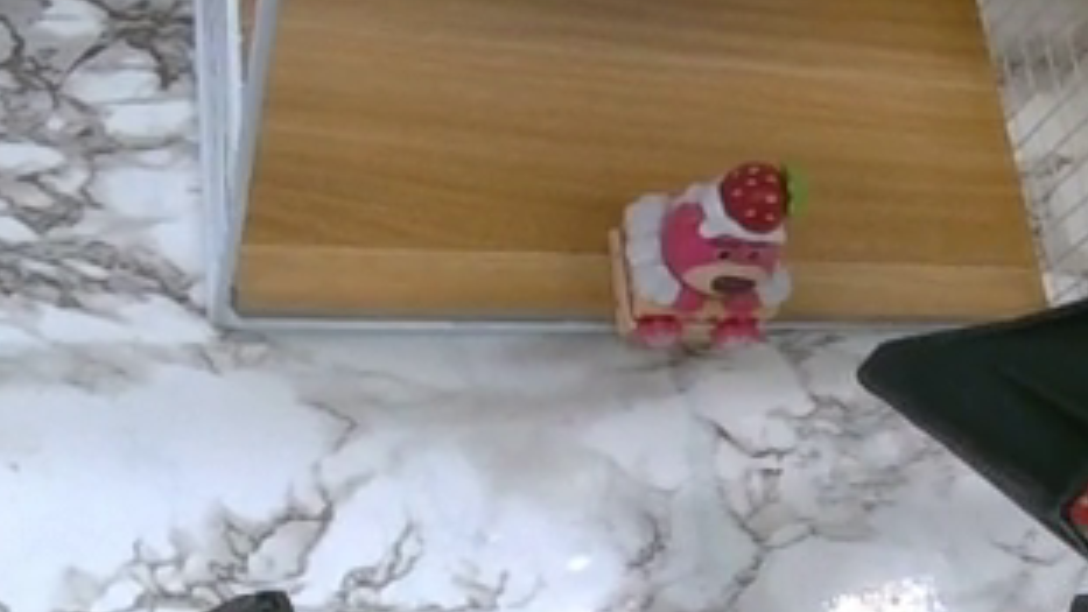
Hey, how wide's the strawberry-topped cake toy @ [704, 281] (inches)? About 2in across.
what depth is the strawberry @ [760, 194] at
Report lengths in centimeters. Approximately 39cm.
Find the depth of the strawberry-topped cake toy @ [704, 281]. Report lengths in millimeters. Roughly 412mm from the viewpoint.
